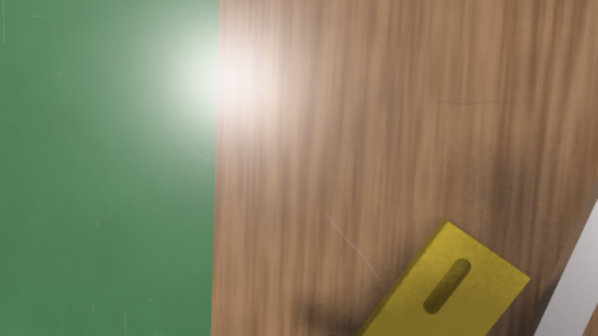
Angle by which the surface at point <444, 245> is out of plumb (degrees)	90
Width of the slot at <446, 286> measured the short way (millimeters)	8
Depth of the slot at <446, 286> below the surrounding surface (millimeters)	5
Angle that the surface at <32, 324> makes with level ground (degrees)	0
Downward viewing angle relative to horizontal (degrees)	82
